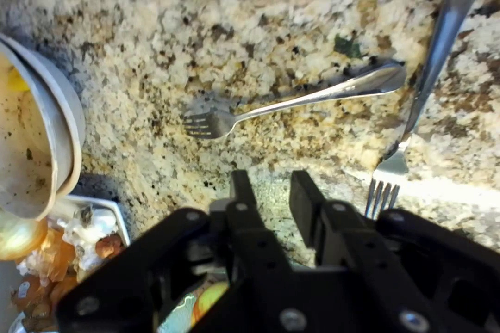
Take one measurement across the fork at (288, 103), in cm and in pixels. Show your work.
Physical size: about 20.1 cm
Edges: (186, 130), (405, 74)
Apparent size = sqrt((405 - 186)^2 + (130 - 74)^2) = 226 px
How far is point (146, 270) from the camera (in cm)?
9.3
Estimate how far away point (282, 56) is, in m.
0.284
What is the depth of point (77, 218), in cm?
44.1
